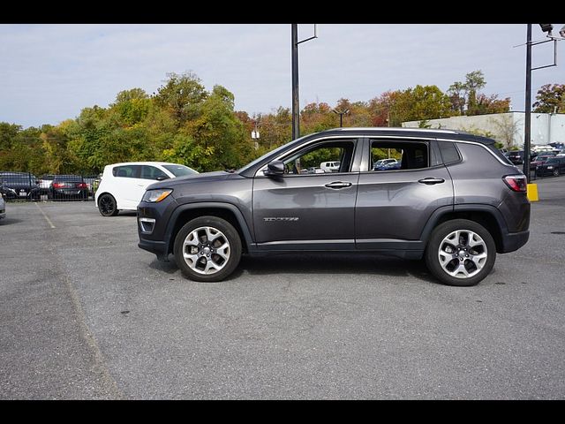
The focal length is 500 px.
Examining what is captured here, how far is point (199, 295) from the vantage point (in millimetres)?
5559

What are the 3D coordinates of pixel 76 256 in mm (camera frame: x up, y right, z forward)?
(-727, -3360, 8148)

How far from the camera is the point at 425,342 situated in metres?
4.08

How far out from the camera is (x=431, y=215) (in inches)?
232

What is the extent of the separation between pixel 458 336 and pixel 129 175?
12495 mm

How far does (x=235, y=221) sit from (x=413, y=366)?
3.18m

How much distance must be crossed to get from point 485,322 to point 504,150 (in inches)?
2498

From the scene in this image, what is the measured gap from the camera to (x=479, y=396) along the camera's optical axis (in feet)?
10.3

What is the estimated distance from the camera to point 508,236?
5953mm

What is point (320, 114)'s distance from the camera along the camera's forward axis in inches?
2876

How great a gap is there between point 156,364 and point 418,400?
6.10 ft

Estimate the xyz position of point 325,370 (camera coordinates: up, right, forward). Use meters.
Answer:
(-1.13, 0.30, 3.55)

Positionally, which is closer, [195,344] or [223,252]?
[195,344]

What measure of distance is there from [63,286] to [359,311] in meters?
3.60

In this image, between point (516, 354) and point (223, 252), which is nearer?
point (516, 354)

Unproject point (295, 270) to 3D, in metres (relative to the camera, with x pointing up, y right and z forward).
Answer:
(-0.80, 0.17, 6.79)

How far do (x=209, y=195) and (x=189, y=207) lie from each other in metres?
0.29

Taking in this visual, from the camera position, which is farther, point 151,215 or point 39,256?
point 39,256

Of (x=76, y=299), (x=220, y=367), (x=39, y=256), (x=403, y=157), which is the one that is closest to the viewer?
(x=220, y=367)

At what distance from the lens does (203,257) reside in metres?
6.11

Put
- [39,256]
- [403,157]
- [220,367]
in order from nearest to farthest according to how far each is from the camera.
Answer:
[220,367] → [403,157] → [39,256]

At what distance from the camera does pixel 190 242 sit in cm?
611

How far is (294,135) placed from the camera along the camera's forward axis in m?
14.1
